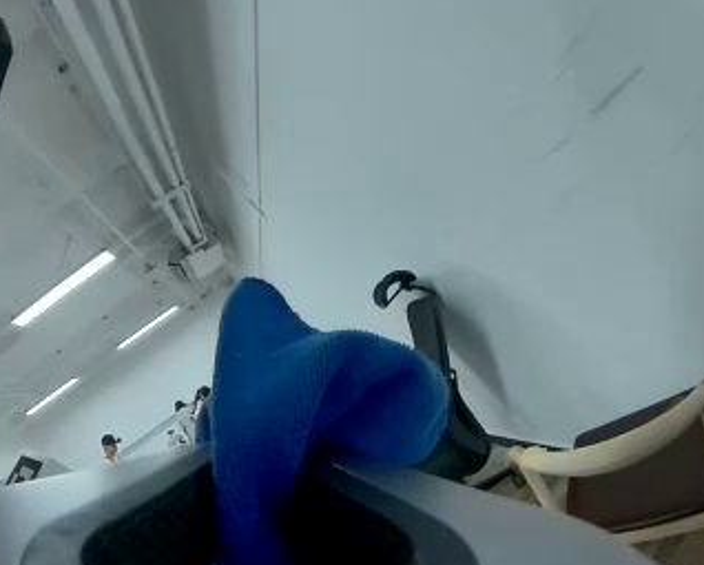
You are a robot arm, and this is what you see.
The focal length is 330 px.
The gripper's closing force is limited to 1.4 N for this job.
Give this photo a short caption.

Wrist-camera view of a tilted room

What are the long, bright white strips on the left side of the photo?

They are ceiling lights.

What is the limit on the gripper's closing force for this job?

The closing force is limited to 1.4 N.

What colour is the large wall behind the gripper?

Pale grey-white

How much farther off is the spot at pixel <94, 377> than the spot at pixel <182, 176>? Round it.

approximately 2.6m

